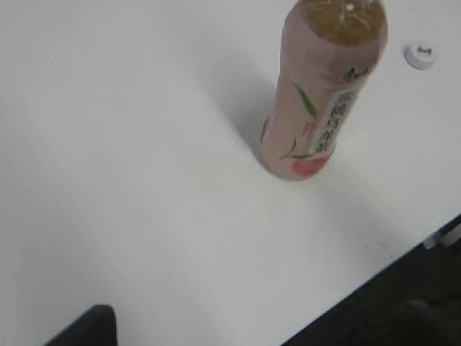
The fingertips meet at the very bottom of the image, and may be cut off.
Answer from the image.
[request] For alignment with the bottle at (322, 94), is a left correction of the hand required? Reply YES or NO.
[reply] NO
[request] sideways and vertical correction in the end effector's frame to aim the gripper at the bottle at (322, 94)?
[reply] Right by 0.043 meters and up by 0.034 meters.
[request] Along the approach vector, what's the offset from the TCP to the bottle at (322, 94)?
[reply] About 0.194 meters.
